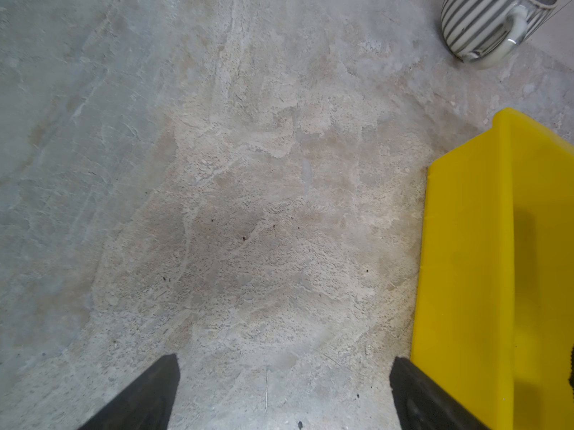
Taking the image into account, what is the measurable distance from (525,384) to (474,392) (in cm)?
16.3

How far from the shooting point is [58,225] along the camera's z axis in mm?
147

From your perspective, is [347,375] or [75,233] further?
[347,375]

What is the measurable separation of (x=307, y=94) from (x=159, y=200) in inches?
5.81

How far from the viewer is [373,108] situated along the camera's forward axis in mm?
234

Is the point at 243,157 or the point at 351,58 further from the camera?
the point at 351,58

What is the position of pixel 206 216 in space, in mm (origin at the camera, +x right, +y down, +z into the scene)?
(-57, 1, 171)

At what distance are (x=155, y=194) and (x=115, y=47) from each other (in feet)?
0.347

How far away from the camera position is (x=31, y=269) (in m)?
0.139

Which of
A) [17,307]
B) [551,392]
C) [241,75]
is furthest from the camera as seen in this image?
[551,392]

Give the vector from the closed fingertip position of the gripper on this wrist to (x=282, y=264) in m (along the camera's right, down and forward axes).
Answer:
(-0.005, -0.017, 0.085)

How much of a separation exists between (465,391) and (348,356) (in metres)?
0.072

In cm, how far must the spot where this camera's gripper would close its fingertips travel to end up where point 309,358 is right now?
9.1

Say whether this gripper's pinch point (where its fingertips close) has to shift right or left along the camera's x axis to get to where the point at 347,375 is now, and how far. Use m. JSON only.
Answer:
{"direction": "right", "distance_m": 0.043}

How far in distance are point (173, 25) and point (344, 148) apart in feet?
0.538

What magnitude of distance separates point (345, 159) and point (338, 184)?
0.024 m

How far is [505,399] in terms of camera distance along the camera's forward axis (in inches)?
5.04

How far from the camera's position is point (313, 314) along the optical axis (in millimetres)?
179

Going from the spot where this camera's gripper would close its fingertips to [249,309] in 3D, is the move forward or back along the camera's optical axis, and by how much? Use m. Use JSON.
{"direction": "forward", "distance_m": 0.073}

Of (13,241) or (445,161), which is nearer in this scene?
(13,241)

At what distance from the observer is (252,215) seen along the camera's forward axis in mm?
181

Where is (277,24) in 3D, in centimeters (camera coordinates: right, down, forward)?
(-0.9, -16.2, 22.0)

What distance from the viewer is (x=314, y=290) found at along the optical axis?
183mm

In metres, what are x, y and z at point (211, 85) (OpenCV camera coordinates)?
(-0.059, -0.095, 0.191)

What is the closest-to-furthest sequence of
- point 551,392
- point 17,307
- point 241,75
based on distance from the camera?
1. point 17,307
2. point 241,75
3. point 551,392

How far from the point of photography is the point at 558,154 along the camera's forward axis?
0.635 feet

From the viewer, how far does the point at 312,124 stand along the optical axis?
0.693 feet
